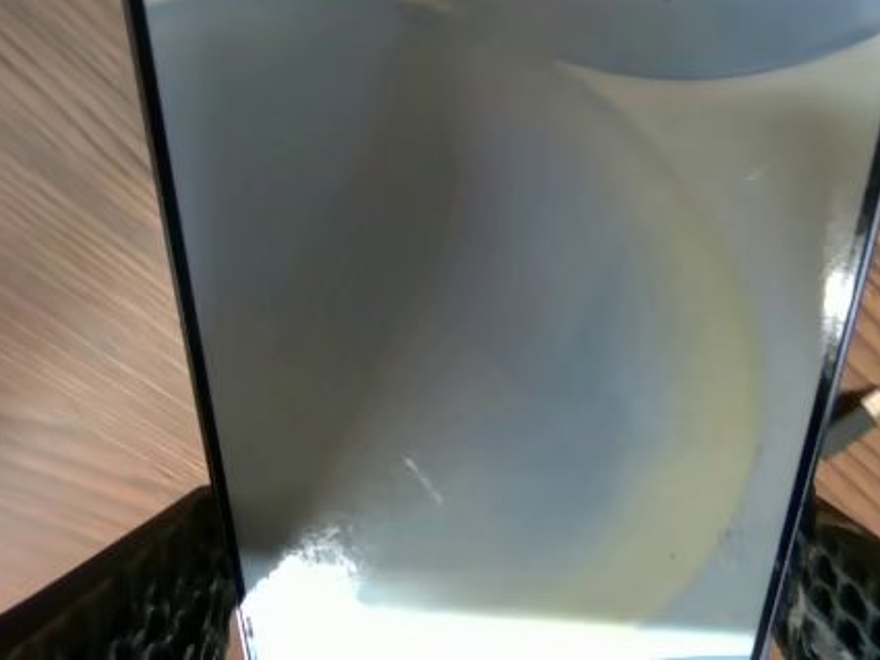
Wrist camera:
Alignment to the phone at (524,129), two components please: lateral and vertical.
A) right 1 millimeter; down 58 millimeters
B) right 1 millimeter; up 58 millimeters
B)
Tell me the distance from the camera to the phone at (524,129).
A) 25 millimeters
B) 16 millimeters
C) 64 millimeters
D) 40 millimeters
C)
